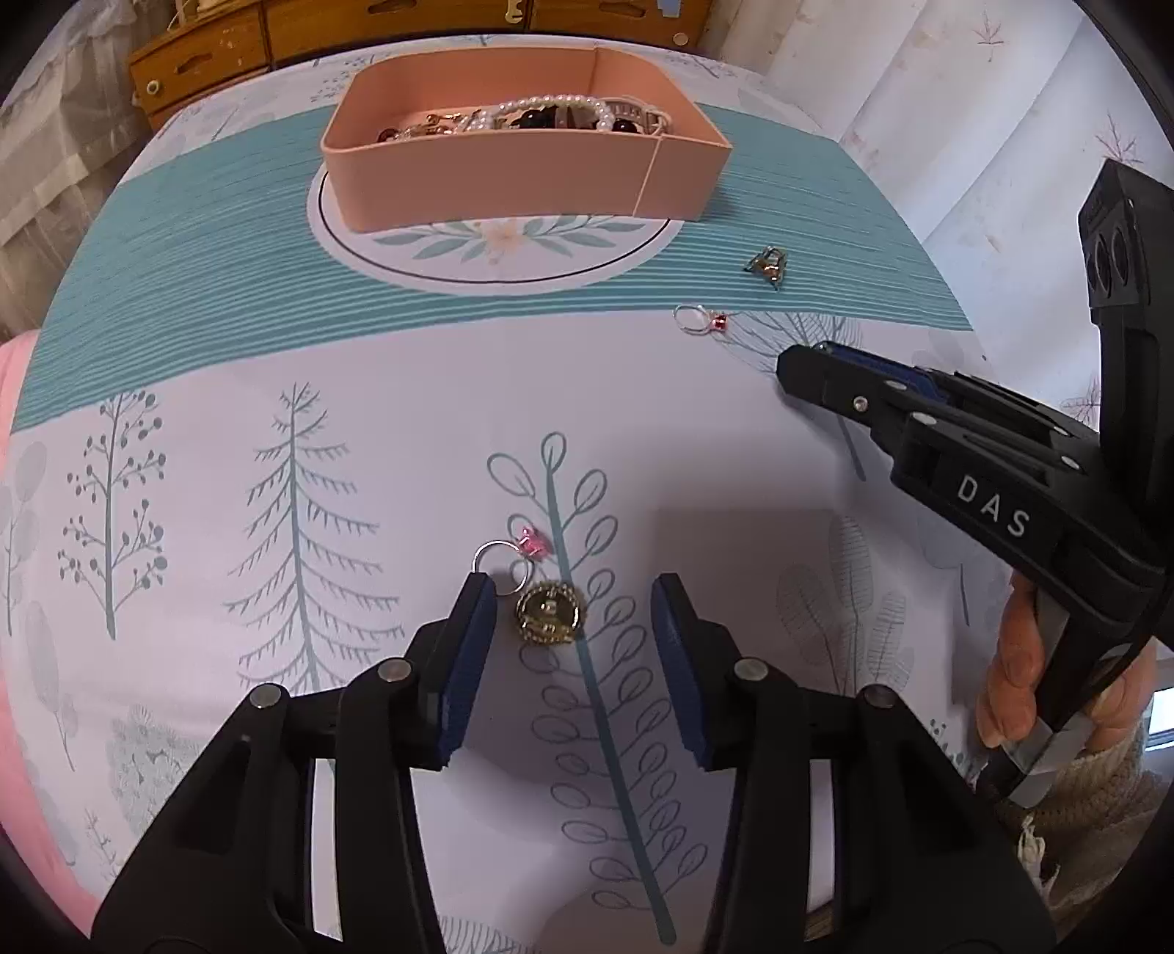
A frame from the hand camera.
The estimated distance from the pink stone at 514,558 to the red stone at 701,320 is 12.2 centimetres.
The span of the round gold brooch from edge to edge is 2.0 centimetres.
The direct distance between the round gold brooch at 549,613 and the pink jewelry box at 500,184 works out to 16.8 centimetres.
